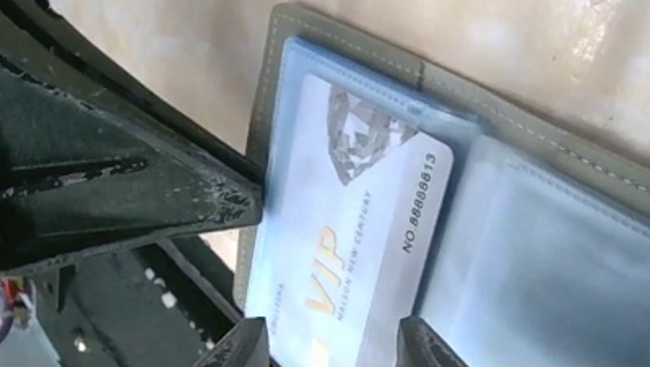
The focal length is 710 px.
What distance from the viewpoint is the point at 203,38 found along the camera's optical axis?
0.249 meters

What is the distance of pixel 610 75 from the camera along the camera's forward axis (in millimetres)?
134

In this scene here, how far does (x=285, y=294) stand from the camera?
0.209m

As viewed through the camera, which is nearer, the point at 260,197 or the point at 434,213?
the point at 434,213

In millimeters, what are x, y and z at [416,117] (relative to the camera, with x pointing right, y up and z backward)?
(21, 15, -160)

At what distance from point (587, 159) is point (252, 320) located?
7.5cm

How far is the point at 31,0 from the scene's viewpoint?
0.194 metres

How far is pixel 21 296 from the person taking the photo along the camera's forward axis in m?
0.451

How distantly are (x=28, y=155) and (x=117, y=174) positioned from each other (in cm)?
2.3

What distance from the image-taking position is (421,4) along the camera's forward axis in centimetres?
16.9

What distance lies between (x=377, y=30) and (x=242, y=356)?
0.099 m

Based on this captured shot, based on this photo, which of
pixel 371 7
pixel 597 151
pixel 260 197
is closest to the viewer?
pixel 597 151

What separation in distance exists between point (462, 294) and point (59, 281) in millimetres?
288

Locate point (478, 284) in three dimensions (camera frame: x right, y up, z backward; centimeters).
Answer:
(3.3, -2.2, -15.1)

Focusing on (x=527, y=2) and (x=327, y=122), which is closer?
(x=527, y=2)

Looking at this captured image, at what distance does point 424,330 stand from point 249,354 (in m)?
0.033

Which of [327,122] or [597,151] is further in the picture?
[327,122]

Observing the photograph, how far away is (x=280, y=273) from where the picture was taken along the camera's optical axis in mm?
210

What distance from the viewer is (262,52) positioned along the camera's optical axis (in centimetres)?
22.2

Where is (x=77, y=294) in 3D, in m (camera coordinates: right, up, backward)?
(-0.131, -0.059, -0.374)

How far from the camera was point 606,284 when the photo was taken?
127mm

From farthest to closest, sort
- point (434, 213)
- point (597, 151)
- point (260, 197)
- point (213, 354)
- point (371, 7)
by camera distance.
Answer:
point (260, 197), point (371, 7), point (434, 213), point (597, 151), point (213, 354)

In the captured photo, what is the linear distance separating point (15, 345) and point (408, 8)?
1.373ft
